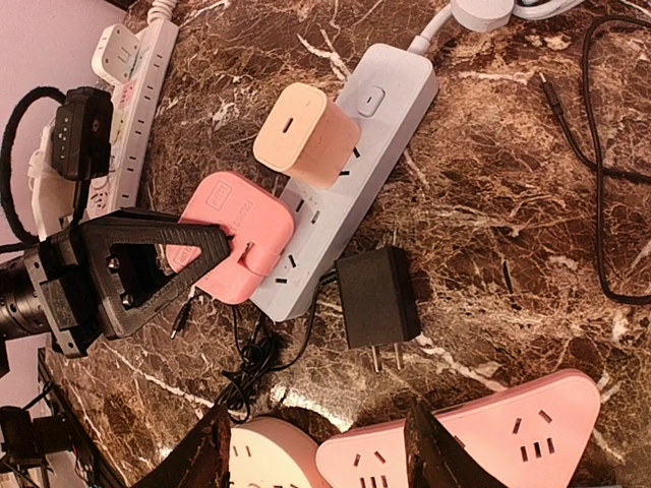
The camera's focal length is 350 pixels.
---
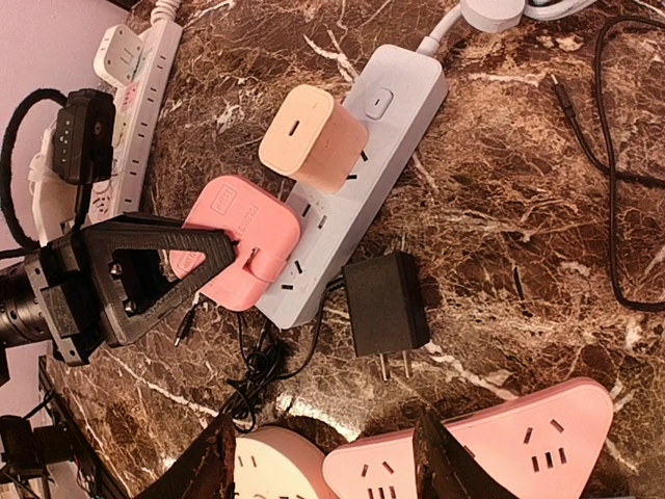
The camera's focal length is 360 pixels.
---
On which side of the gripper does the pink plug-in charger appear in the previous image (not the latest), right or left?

Left

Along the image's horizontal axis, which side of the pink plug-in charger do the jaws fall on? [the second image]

Right

